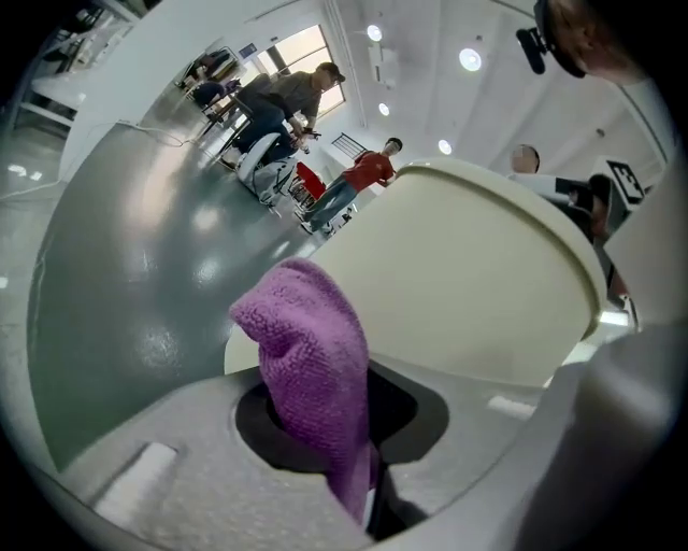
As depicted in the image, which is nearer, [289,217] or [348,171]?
[289,217]

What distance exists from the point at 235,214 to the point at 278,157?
103.9 cm

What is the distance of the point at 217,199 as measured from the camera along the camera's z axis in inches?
22.67

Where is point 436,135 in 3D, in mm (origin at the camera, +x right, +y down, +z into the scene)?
(3641, -5212, 4477)

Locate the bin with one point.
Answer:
(461, 290)

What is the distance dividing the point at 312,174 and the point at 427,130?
210.69 inches

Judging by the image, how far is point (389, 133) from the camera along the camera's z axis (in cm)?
573.0

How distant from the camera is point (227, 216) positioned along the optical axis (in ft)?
1.89

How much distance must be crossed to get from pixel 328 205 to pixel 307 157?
6.70 meters

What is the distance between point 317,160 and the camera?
7.05 m

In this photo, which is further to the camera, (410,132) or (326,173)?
(326,173)

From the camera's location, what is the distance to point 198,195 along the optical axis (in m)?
0.46

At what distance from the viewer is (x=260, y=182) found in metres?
0.94

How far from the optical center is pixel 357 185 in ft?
5.98

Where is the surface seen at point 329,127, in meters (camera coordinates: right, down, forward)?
(-0.504, -6.554, 5.850)

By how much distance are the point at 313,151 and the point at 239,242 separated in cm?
813.8

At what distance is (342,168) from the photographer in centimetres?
659.1

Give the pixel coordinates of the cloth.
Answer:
(306, 344)

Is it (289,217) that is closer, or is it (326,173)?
(289,217)
